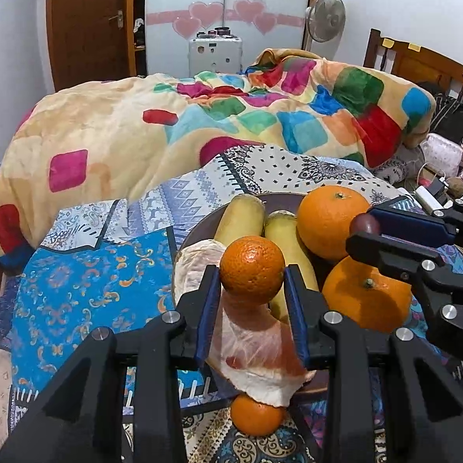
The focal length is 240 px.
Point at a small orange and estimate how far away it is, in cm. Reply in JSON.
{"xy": [252, 265], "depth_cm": 10.9}
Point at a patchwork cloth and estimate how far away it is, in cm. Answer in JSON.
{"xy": [93, 141], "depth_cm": 38.5}
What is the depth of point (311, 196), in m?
0.18
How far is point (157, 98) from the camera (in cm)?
56.5
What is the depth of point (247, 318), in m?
0.13
